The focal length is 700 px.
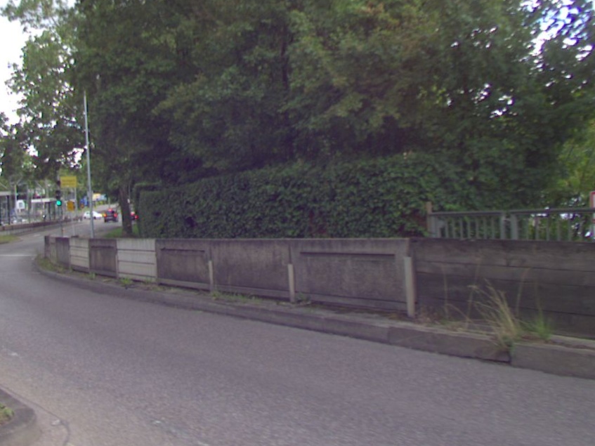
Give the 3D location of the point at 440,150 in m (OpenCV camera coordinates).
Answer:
(2.10, -1.07, 11.28)

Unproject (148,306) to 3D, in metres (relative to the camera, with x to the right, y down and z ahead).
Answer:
(-2.75, 1.51, 12.75)

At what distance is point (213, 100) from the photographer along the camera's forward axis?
1299cm

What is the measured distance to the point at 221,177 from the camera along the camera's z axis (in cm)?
1656

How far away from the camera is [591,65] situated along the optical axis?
1010 centimetres

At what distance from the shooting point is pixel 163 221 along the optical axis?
18.8m

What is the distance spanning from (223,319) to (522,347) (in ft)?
15.7

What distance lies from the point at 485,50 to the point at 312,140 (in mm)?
3578

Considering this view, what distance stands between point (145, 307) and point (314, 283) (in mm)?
4132

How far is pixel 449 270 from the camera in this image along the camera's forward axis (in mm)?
8335

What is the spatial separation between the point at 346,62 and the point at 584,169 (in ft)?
12.8

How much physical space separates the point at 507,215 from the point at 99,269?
10.1 m

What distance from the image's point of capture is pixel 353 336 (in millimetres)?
8770

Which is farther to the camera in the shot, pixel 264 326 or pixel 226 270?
pixel 226 270

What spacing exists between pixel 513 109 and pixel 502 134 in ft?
1.19

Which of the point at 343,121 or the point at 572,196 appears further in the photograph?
the point at 572,196

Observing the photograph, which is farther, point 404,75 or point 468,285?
point 404,75

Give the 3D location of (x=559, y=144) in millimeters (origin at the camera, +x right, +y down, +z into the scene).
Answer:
(3647, -1104, 10943)

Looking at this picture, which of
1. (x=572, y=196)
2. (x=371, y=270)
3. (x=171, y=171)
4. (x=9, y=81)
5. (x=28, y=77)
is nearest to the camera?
(x=371, y=270)

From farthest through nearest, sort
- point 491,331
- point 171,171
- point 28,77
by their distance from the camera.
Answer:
1. point 28,77
2. point 171,171
3. point 491,331

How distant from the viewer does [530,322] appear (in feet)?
25.0

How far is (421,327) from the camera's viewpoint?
8.48m

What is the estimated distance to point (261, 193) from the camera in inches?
520
